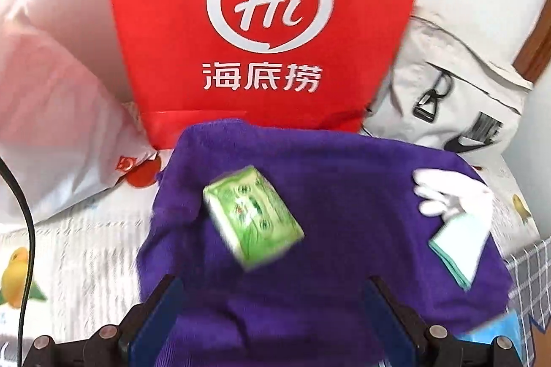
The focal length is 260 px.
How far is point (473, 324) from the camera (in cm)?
16.6
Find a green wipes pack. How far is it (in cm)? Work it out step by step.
Position in the image: (256, 227)
Endpoints: (223, 177), (278, 257)
Span in pixels = sqrt((278 - 223)^2 + (257 - 177)^2) = 97 px
Actual span: about 7.9 cm
Depth = focal length * actual span / span in pixels = 260 * 7.9 / 97 = 21.2 cm
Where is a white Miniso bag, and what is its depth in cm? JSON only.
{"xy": [446, 94], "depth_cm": 22.3}
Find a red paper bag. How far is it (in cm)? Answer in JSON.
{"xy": [266, 21], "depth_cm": 14.7}
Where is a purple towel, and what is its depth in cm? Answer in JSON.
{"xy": [289, 318], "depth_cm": 18.6}
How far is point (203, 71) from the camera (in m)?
0.179
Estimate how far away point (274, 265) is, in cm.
20.7
